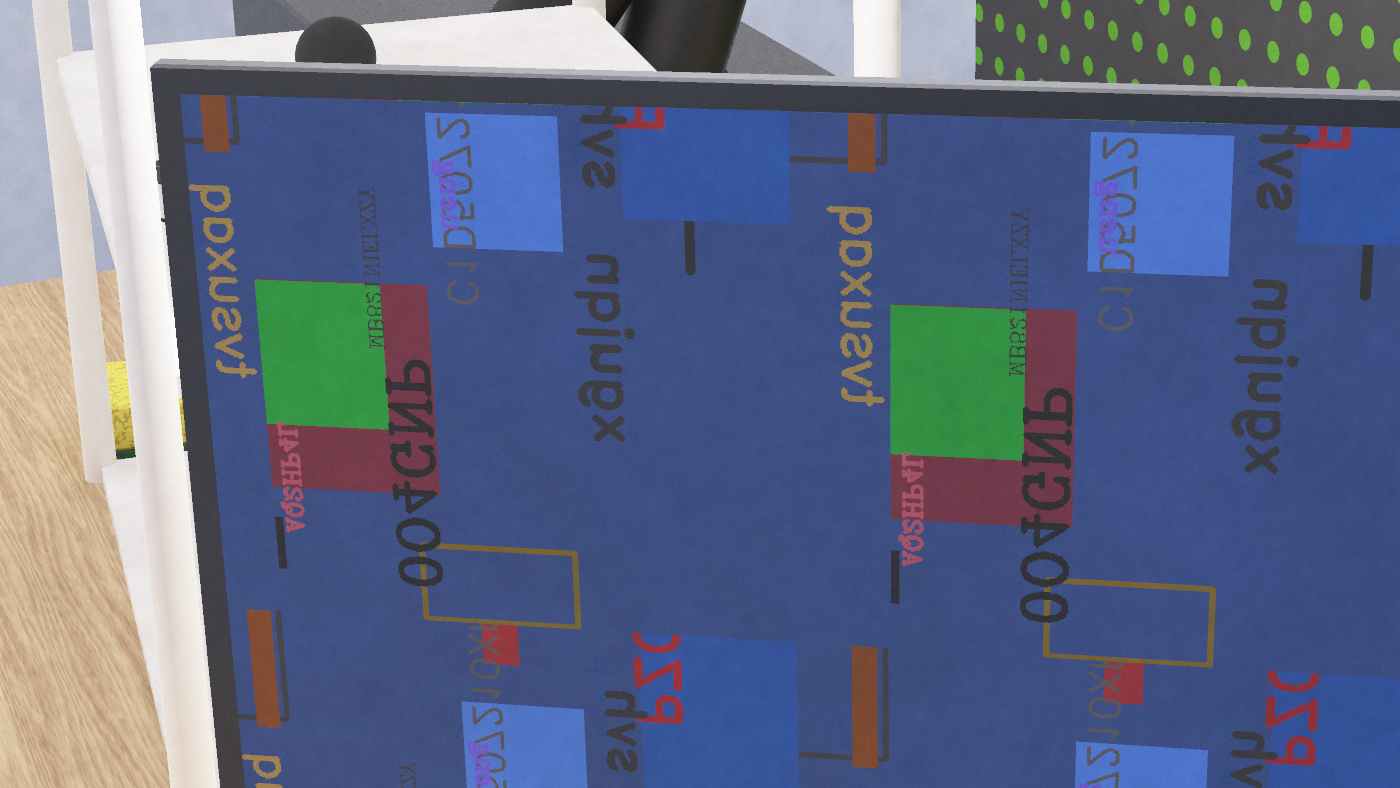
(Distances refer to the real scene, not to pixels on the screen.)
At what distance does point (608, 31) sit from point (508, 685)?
2.203 ft

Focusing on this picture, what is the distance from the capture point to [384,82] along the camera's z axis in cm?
89.1

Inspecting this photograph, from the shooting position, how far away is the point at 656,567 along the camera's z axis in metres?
0.935

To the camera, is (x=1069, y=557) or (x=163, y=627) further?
(x=163, y=627)

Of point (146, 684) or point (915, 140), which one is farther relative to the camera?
point (146, 684)

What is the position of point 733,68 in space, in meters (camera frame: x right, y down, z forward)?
(0.030, -0.294, 2.680)

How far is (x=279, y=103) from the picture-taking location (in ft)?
2.952

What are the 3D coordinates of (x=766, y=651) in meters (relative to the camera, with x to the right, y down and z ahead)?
(0.021, 0.081, 0.939)

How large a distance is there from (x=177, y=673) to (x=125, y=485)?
0.474 metres

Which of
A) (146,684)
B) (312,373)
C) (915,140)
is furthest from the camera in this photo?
(146,684)

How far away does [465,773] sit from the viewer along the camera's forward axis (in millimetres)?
976

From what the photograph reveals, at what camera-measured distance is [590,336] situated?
90.9cm

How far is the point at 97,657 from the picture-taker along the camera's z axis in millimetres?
1438

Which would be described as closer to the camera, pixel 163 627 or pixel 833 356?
pixel 833 356

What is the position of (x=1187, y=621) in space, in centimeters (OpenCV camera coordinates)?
(14.9, 7.0, 90.8)

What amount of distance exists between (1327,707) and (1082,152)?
0.192 meters

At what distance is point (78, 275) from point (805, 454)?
77.7 cm

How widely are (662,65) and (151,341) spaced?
0.788m

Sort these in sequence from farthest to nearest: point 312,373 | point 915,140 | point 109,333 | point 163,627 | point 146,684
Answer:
point 109,333, point 146,684, point 163,627, point 312,373, point 915,140

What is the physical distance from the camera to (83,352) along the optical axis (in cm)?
160.8

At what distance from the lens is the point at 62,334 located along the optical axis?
1.857m

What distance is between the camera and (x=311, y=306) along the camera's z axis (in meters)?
0.923

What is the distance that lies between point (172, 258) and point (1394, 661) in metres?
0.395
